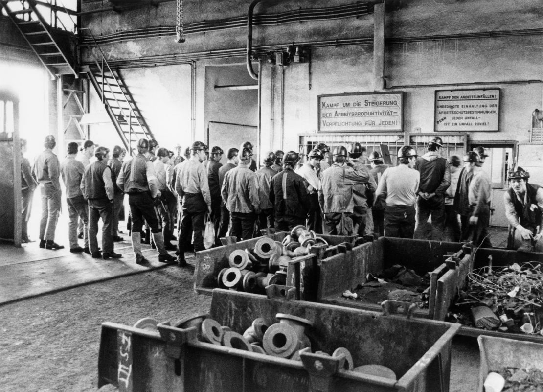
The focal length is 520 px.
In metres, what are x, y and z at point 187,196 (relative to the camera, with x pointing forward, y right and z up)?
(8.88, -1.44, -0.02)

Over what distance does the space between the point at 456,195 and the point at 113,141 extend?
1091 centimetres

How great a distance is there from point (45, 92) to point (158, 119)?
12.2ft

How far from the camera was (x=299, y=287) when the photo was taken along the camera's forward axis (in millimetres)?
5148

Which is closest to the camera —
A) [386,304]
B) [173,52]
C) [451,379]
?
[386,304]

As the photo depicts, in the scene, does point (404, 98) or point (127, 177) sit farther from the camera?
point (404, 98)

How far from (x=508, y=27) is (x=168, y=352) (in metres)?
10.9

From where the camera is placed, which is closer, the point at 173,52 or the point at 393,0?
the point at 393,0

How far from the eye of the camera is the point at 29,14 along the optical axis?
15055 millimetres

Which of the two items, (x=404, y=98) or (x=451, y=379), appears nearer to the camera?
(x=451, y=379)

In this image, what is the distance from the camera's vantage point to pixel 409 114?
12078 mm

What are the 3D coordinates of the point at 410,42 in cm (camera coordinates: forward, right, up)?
(1195, 318, 352)

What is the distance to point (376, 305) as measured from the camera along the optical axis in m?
5.05

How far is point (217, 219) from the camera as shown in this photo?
1009 centimetres

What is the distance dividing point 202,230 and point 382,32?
6.34 m

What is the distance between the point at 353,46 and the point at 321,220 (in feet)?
16.4

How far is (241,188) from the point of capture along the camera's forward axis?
8.59 metres

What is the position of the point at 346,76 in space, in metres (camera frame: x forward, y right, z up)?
(12.70, 1.82, 2.92)

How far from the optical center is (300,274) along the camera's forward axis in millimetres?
5125

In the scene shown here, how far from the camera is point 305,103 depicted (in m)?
13.2

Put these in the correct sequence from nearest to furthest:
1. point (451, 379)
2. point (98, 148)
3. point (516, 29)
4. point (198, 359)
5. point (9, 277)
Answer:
point (198, 359)
point (451, 379)
point (9, 277)
point (98, 148)
point (516, 29)

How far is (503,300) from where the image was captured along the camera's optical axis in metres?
5.14

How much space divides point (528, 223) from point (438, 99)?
5.24m
